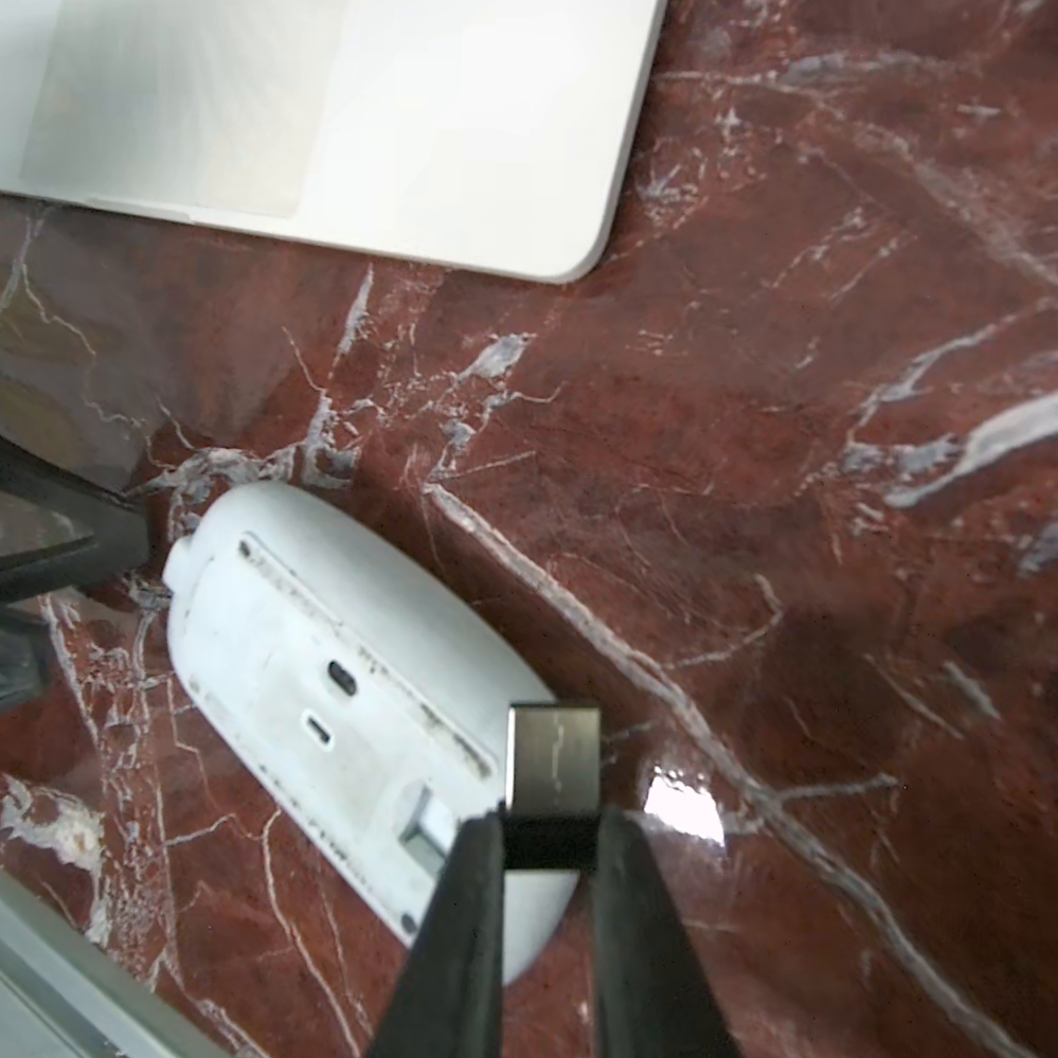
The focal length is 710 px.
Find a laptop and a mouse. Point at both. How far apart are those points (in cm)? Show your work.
Laptop: pixel (312, 32), depth ~ 18.5 cm
Mouse: pixel (341, 667), depth ~ 14.1 cm
Offset in the image plane ~ 14.2 cm
Depth offset = 18.5 - 14.1 = 4.4 cm
Total distance = sqrt(offset in the image plane**2 + depth offset**2) = sqrt(14.2**2 + 4.4**2) = 14.9 cm
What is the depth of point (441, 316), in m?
0.17
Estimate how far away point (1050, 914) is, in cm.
10.8
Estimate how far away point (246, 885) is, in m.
0.18
